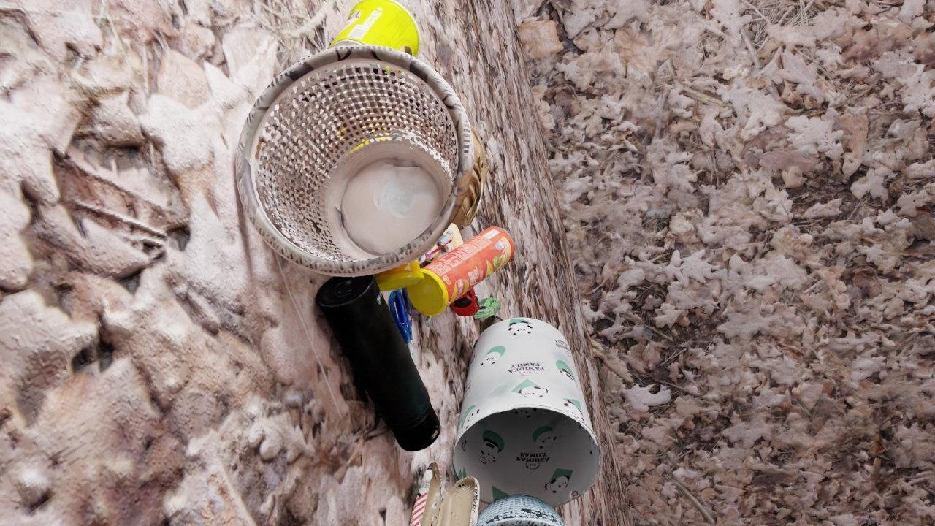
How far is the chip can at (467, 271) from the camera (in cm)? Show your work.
Opposite edges: (412, 305), (514, 243)
Real span parallel to the image plane: about 18.7 cm
Span in pixels = sqrt((514 - 412)^2 + (305 - 243)^2) = 119 px
Focal length: about 670 px
Depth = focal length * real span / span in pixels = 670 * 18.7 / 119 = 105.3 cm
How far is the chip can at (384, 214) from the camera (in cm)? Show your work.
Opposite edges: (390, 155), (390, 291)
Real span parallel to the image plane: about 17.2 cm
Span in pixels = 291 - 155 = 136 px
Depth = focal length * real span / span in pixels = 670 * 17.2 / 136 = 84.7 cm
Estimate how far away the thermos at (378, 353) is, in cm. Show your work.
Opposite edges: (337, 277), (424, 448)
Real span parallel to the image plane: about 23.1 cm
Span in pixels = sqrt((424 - 337)^2 + (448 - 277)^2) = 192 px
Depth = focal length * real span / span in pixels = 670 * 23.1 / 192 = 80.6 cm
